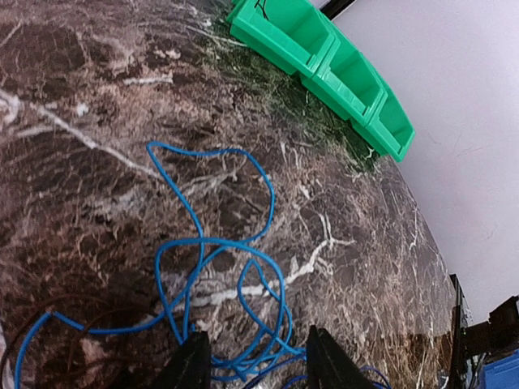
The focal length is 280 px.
### Relative to the marble, is steering to the left a move away from or toward it?
(A) toward
(B) away from
(A)

### In the camera image, does the marble fail to be on the gripper's right?
(A) yes
(B) no
(A)

